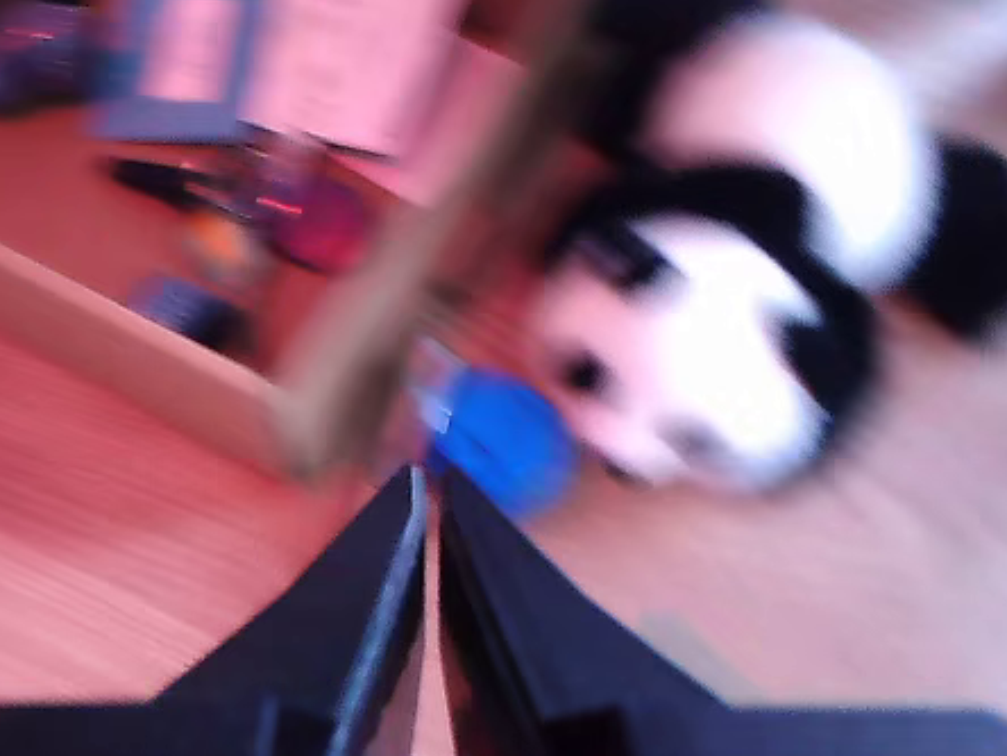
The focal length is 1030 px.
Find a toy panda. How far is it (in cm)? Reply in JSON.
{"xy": [704, 339], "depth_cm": 26.8}
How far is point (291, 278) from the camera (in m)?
0.349
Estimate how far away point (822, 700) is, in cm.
28.0
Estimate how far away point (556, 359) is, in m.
0.292
